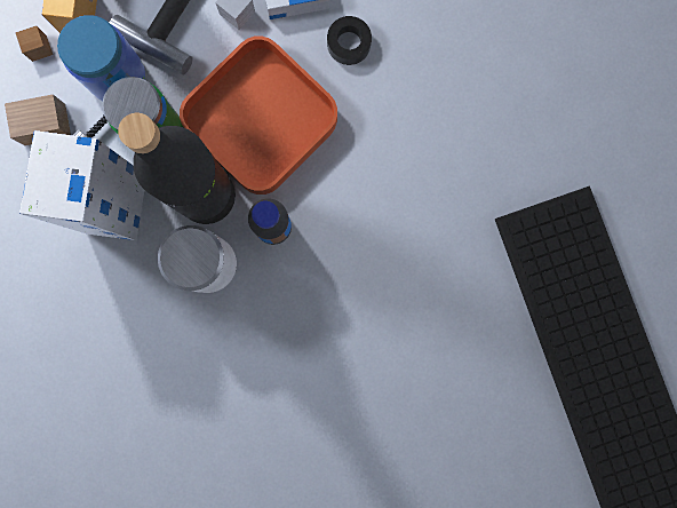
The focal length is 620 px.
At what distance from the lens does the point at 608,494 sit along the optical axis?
2.538 feet

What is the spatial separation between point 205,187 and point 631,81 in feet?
1.93

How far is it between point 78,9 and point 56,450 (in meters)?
0.55

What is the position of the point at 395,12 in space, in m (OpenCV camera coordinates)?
(0.076, -0.325, 0.837)

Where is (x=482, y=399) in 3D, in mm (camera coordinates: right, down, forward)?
(184, 187, 797)

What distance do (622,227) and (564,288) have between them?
0.394ft

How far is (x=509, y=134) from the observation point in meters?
0.83

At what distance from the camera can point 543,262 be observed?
2.611 feet

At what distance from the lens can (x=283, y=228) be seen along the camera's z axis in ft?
2.39

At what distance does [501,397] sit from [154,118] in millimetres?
542

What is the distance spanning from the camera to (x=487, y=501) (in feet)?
2.58

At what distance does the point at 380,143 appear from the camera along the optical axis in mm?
821

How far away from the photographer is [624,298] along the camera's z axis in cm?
79.4

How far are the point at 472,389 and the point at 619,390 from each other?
0.598 ft

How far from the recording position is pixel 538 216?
801 mm

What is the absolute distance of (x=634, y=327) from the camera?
0.79 m

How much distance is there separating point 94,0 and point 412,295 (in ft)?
1.87

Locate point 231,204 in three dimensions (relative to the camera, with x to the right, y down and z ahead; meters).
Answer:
(-0.137, -0.064, 0.796)
